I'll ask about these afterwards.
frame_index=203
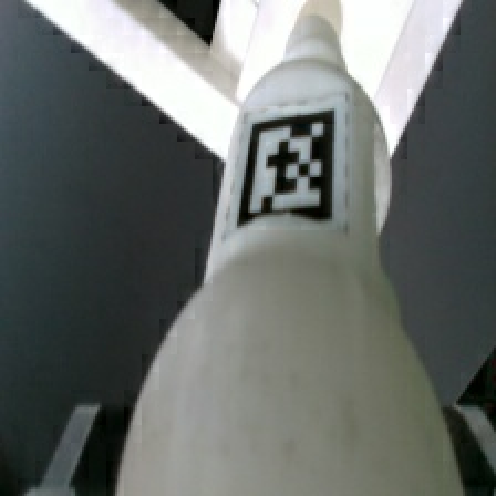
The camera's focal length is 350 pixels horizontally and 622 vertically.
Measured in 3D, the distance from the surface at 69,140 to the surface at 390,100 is 0.204 meters.
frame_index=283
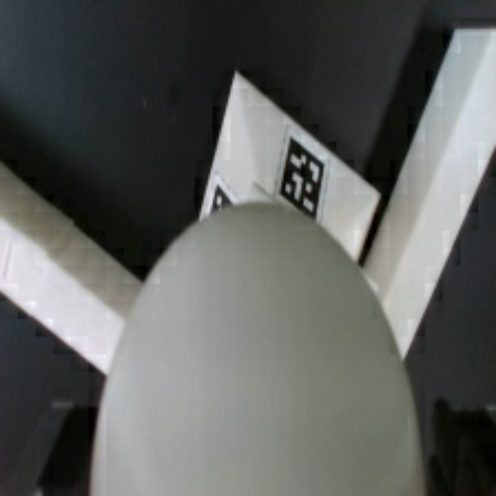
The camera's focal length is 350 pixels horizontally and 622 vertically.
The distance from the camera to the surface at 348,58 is 0.188 meters.
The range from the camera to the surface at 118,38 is 0.182 meters.
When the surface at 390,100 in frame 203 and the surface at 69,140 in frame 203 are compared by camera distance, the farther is the surface at 69,140 in frame 203.
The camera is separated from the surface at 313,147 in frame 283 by 0.187 meters.
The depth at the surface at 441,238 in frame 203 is 0.252 meters.
